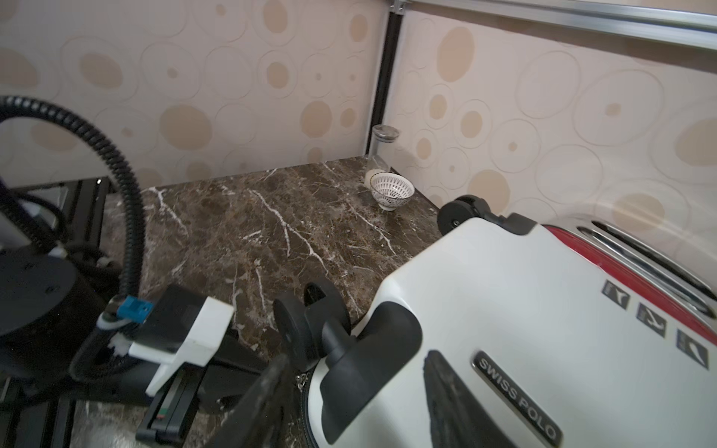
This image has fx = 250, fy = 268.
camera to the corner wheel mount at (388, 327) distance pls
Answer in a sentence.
The estimated depth of the corner wheel mount at (388, 327) from the camera is 172 mm.
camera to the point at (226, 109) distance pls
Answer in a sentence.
The estimated depth of the point at (226, 109) from the camera is 619 mm.
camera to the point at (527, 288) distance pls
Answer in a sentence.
The estimated depth of the point at (527, 288) from the camera is 220 mm.
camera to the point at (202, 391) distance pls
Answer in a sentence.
The estimated depth of the point at (202, 391) from the camera is 195 mm.
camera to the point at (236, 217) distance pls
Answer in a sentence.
The estimated depth of the point at (236, 217) from the camera is 544 mm.
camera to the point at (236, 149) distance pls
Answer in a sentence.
The estimated depth of the point at (236, 149) from the camera is 688 mm.
